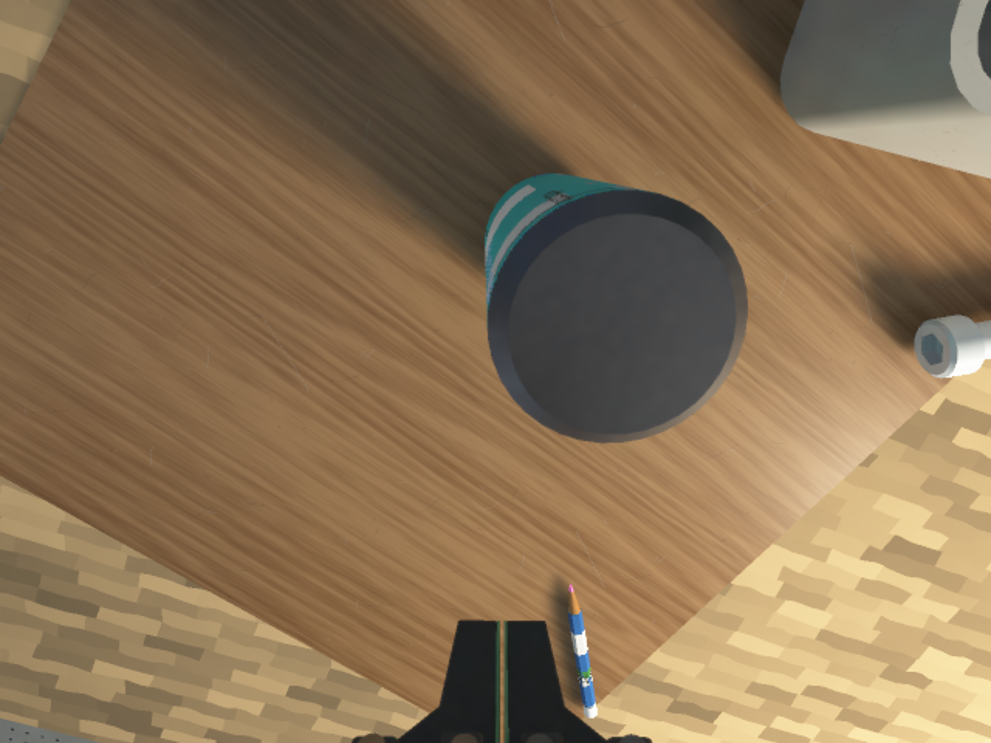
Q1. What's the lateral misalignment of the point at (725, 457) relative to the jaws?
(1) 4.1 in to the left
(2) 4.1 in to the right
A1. 2

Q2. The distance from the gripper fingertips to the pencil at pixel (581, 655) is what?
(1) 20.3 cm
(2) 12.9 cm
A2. 1

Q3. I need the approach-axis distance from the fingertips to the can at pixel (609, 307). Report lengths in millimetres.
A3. 11 mm

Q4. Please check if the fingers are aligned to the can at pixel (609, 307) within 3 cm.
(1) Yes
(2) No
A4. 2

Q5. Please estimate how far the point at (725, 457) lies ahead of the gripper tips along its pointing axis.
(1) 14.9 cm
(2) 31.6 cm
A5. 1

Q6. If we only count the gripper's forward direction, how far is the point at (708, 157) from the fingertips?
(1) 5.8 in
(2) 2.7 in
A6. 1

